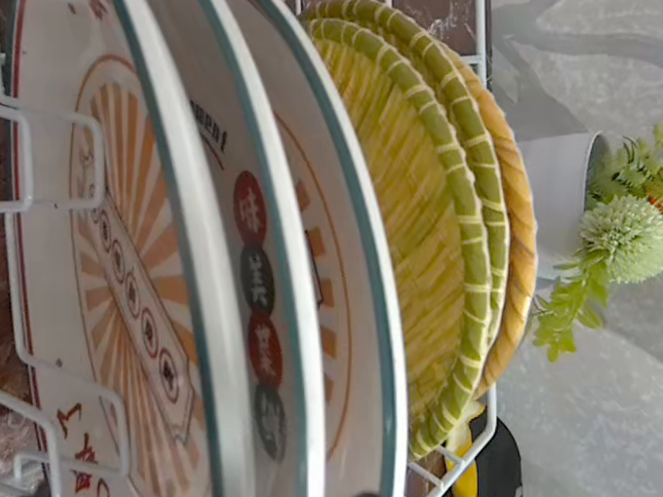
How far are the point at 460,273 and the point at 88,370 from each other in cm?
12.8

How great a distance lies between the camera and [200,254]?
0.106 m

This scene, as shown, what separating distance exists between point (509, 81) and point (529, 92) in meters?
0.026

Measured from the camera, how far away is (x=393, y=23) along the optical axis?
0.861 feet

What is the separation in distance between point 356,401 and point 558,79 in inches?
28.37

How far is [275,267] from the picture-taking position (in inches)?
4.78

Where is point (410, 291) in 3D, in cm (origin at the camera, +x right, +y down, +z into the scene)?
(2.8, 1.4, 27.2)

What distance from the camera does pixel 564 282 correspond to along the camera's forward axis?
1.901 ft

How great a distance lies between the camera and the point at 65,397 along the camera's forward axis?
214 millimetres

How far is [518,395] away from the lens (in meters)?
0.868

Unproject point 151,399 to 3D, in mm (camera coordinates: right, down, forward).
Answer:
(-46, 35, 164)

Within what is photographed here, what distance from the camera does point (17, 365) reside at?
0.261m

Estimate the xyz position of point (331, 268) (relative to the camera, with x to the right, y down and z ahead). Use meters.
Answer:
(-0.001, 0.003, 0.151)

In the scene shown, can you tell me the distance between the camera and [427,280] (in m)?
0.261

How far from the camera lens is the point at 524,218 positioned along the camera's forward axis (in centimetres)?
27.2
